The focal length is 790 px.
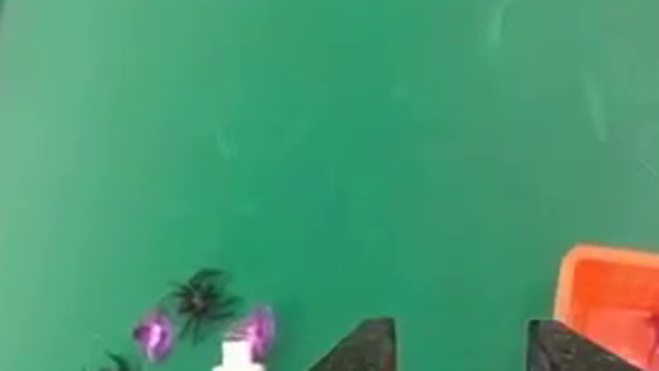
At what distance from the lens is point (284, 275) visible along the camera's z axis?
0.356m

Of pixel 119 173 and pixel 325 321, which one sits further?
pixel 119 173

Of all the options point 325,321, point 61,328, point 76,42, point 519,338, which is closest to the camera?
point 519,338

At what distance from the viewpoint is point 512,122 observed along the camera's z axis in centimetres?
34.6

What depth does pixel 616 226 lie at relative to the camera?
0.325 meters

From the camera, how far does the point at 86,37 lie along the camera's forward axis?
0.409 m

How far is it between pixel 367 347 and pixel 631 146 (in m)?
0.271

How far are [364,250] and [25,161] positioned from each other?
0.178 meters

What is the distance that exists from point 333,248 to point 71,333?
0.430ft

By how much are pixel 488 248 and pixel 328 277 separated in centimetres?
7.2

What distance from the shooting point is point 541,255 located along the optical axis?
0.330 m

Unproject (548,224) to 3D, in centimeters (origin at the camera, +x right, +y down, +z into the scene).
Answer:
(9.5, 1.7, 33.2)

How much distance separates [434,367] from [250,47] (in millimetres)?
175

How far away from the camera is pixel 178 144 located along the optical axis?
38.3cm

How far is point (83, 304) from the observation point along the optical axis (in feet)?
1.237

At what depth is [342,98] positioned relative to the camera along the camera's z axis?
1.207 feet

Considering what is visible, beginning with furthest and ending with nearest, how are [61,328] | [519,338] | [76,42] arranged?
[76,42] > [61,328] > [519,338]

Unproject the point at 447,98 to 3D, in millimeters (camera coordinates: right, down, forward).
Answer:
(54, -39, 356)

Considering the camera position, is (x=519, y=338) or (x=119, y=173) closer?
(x=519, y=338)

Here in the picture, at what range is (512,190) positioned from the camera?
34.0cm

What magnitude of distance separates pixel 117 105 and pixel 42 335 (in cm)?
11.6

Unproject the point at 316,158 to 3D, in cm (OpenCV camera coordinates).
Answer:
(-0.5, -1.2, 36.5)

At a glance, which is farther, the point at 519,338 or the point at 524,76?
the point at 524,76
